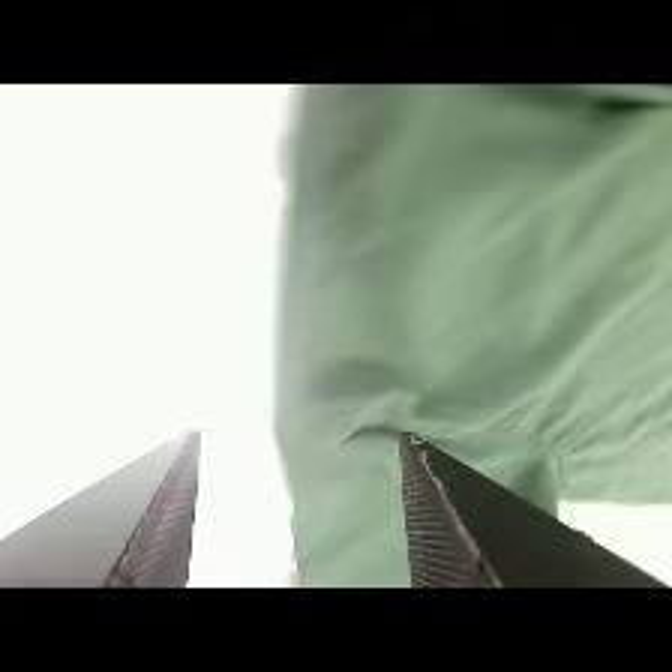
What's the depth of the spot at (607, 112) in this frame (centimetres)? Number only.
26
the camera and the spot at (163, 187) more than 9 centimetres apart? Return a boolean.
True
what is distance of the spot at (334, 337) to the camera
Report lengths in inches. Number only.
10
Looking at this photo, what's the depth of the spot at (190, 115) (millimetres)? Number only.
184
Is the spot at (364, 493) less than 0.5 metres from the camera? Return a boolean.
True
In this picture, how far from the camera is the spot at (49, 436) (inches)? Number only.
9
